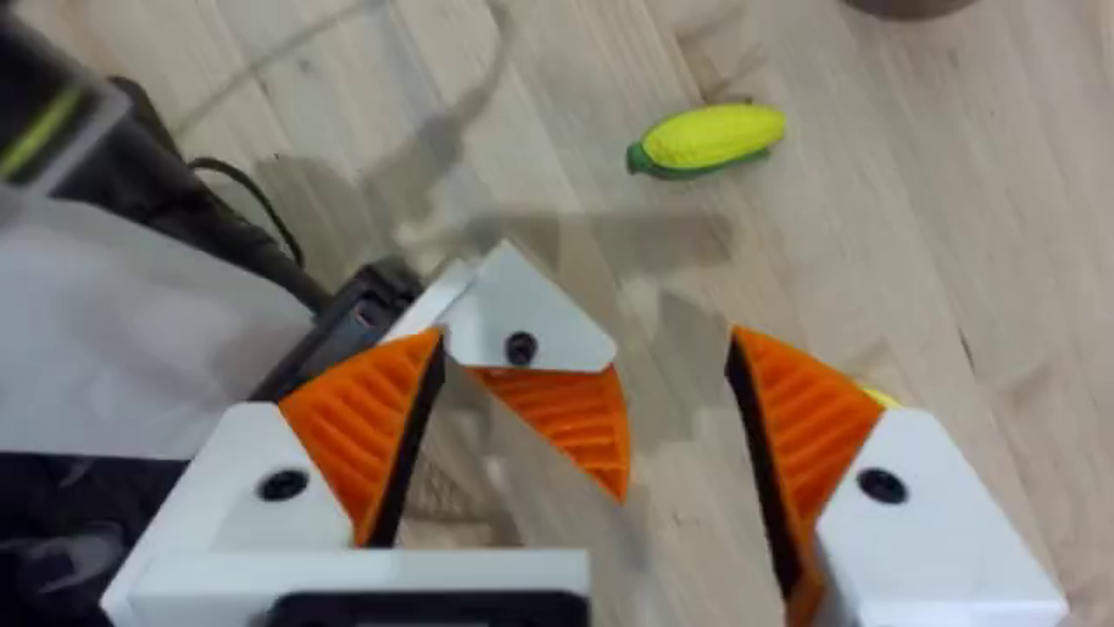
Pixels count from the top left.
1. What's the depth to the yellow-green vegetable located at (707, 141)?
From the lens, the yellow-green vegetable located at (707, 141) is about 348 millimeters away.
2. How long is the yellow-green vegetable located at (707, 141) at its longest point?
Measured along its longest side, the yellow-green vegetable located at (707, 141) is about 91 millimeters.
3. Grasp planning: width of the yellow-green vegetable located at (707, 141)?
For the yellow-green vegetable located at (707, 141), the width is 35 millimeters.
